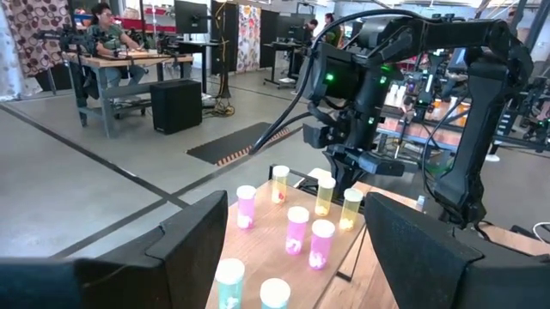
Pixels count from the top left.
[request] left or right of the jaws: the white cap @ (276, 287)
[reply] left
[request] how far ahead along the gripper direction is the white cap @ (276, 287)
[reply] 10.0 centimeters
